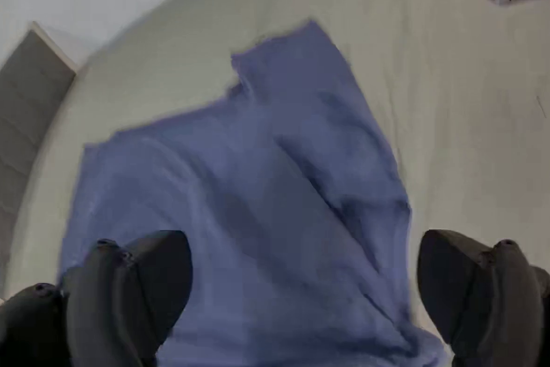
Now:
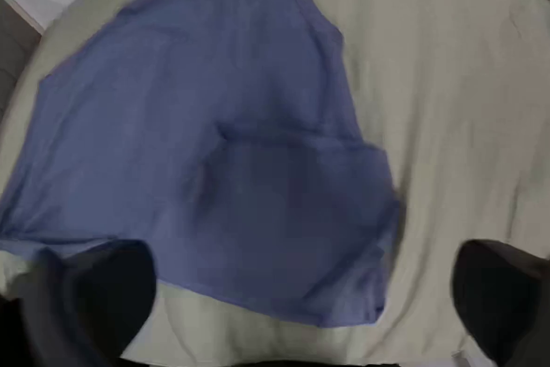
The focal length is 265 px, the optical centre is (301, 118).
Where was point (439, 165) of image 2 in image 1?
[479, 234]
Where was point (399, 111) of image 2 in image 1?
[449, 192]
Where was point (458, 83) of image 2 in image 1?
[494, 165]
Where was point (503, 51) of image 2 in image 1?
[530, 132]
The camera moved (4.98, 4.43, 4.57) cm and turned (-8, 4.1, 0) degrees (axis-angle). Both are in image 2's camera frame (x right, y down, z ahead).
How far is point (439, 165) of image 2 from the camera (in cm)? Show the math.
Same point in image 1: (479, 234)
Lens distortion: too large to triangulate
Depth by eye ≈ 16.9 cm
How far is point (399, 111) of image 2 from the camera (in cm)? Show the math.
Same point in image 1: (449, 192)
Lens distortion: too large to triangulate
Depth by eye ≈ 19.5 cm
